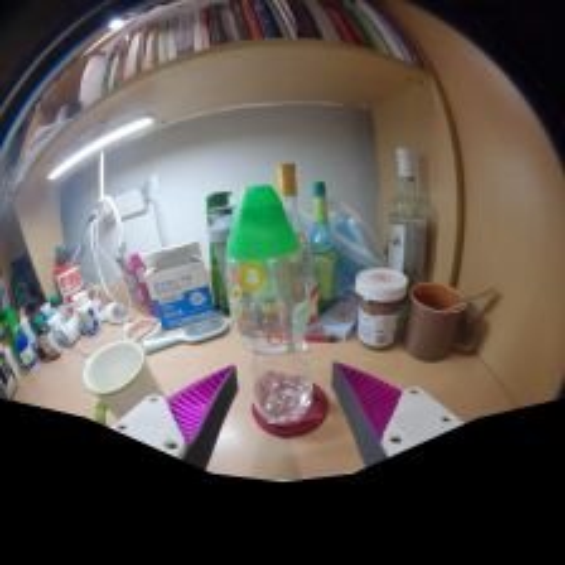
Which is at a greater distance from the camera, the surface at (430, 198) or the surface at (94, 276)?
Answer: The surface at (94, 276).
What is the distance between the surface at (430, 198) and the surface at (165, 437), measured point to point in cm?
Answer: 45.0cm.
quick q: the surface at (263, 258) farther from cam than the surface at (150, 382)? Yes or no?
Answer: No.
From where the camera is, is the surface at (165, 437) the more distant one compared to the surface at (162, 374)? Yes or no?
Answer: No.
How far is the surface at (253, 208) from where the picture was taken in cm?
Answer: 13.9cm.
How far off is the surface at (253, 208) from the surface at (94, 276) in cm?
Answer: 79.7cm.
